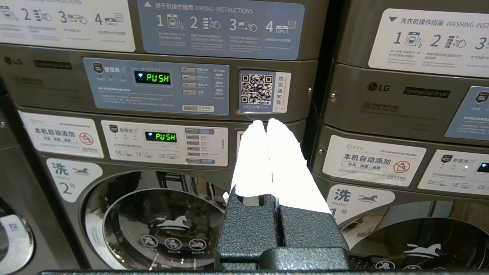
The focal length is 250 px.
Prompt: is the QR code sticker @ (257, 83) over 0.04 meters wide
Response: yes

Prompt: How much distance separates the camera from the washer @ (38, 245), in metres? Digits only.
Response: 0.808

